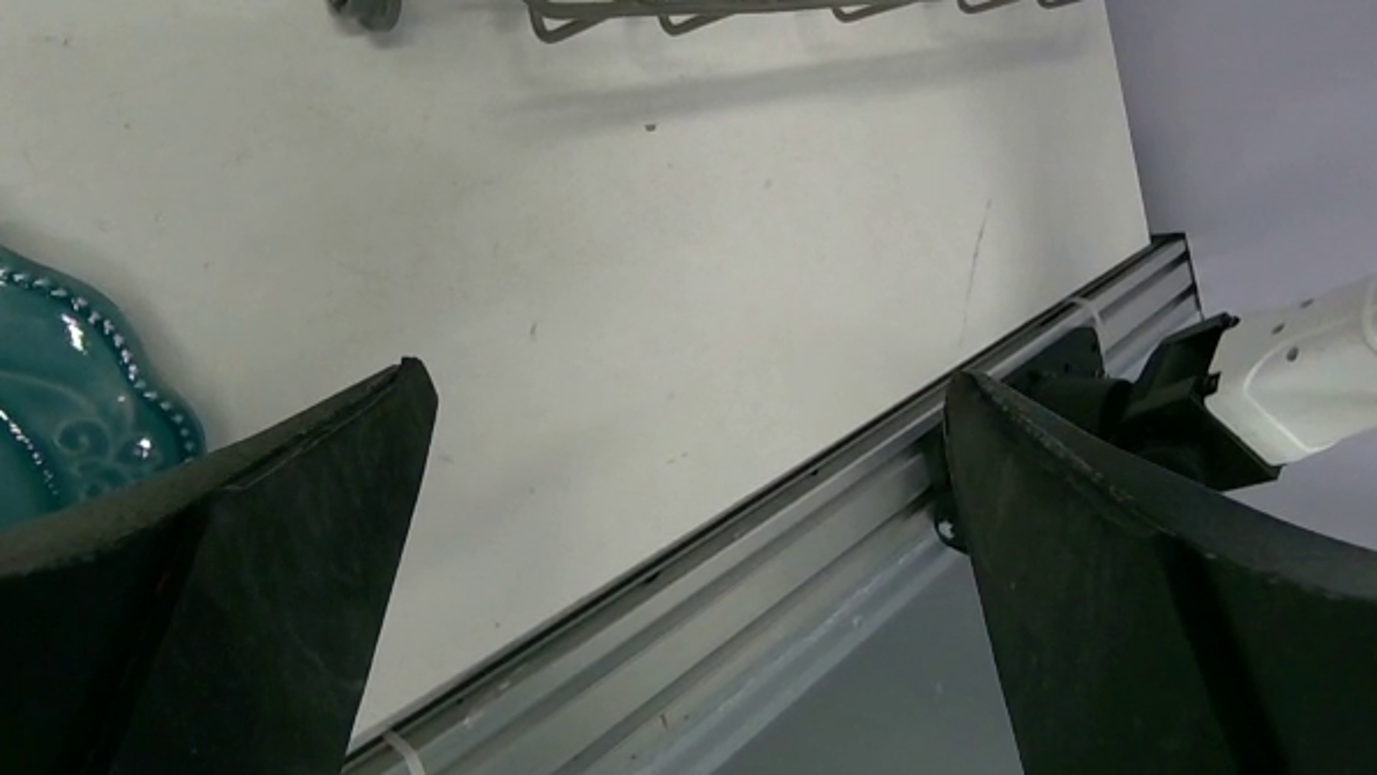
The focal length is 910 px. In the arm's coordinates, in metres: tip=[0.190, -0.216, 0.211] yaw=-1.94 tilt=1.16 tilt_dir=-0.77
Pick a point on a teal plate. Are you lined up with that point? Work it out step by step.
Teal plate: pixel (86, 420)
Spot straight below the gripper: (299, 382)
Gap right in the image ≈ -0.060 m
Gap up in the image ≈ -0.011 m
Image right, in the arm's axes = (cos(yaw), sin(yaw)) = (cos(-1.94), sin(-1.94)) = (-0.361, -0.933)
Image up, in the arm's axes = (-sin(yaw), cos(yaw)) = (0.933, -0.361)
Move = gap right × image right + gap up × image up = -0.060 × (-0.361, -0.933) + (-0.011) × (0.933, -0.361) = (0.011, 0.060) m
Target = tip + move = (0.190, -0.216) + (0.011, 0.060) = (0.201, -0.156) m
Length of the move = √(0.011² + 0.060²) = 0.061 m
Lined up (within 0.02 m)? 0.061 ≥ 0.02, so no
